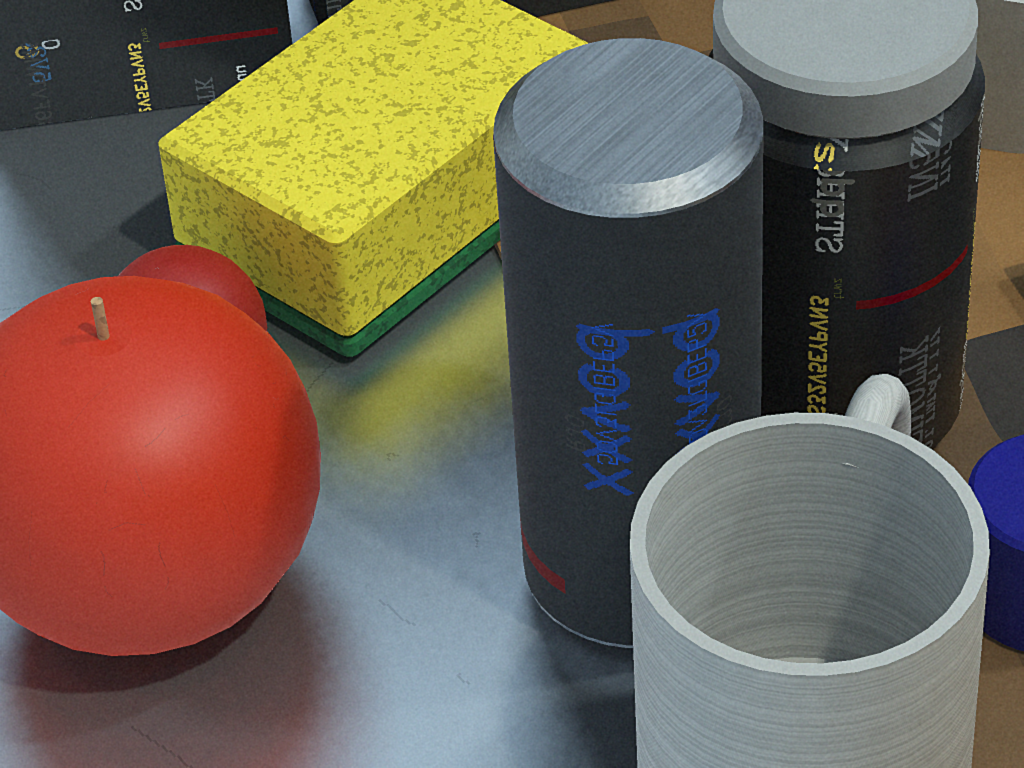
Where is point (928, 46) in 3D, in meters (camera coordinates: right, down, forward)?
(0.086, -0.070, 0.638)

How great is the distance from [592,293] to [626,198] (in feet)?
0.080

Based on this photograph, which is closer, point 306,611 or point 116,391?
point 116,391

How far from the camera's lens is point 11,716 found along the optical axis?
678 millimetres

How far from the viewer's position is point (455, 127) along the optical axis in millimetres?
749

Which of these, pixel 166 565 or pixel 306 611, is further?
pixel 306 611

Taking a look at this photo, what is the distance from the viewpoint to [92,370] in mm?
644

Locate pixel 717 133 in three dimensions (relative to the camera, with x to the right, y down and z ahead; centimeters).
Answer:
(4.0, -4.8, 59.6)

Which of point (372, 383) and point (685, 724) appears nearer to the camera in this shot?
point (685, 724)

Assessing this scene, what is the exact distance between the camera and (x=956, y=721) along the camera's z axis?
605 millimetres

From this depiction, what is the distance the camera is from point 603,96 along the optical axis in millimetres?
606

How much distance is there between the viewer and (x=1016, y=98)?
0.781 m

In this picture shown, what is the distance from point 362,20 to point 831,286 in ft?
0.570

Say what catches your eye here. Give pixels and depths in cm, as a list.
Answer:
- jar (863, 195): 64.6 cm
- mug (809, 587): 65.4 cm

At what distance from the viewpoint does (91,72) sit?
2.675 feet

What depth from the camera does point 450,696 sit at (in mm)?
676

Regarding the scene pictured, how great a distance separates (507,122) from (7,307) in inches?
8.45

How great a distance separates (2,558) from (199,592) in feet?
0.137
